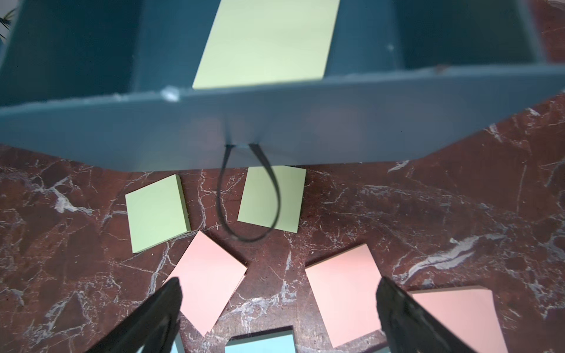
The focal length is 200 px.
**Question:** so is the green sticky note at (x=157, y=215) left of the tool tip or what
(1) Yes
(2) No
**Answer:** 1

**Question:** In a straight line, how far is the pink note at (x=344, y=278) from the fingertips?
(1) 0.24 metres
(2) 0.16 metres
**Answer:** 2

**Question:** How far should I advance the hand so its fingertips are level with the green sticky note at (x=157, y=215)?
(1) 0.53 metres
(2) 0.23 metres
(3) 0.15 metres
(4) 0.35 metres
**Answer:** 3

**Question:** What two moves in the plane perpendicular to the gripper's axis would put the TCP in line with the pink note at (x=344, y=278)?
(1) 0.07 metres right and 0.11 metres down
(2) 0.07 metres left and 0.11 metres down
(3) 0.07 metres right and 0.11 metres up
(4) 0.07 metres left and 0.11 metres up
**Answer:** 1

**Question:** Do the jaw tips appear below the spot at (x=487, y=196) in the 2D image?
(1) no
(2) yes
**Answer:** 2

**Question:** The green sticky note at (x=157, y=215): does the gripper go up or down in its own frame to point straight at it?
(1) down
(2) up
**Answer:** 1

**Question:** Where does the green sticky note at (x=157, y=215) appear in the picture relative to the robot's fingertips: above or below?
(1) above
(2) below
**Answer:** 1

